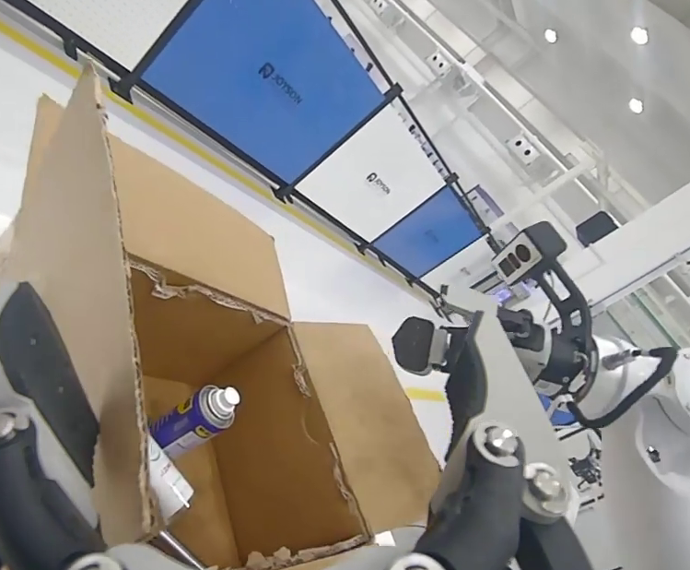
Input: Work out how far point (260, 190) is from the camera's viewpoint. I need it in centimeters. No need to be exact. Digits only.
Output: 325
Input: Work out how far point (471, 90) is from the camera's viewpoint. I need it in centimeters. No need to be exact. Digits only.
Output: 662
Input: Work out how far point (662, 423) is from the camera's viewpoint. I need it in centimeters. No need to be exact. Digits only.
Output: 40
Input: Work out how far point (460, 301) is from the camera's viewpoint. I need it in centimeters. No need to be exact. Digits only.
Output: 37
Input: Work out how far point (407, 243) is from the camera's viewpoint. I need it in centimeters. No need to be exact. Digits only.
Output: 480
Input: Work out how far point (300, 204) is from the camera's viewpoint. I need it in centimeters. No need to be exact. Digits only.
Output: 377
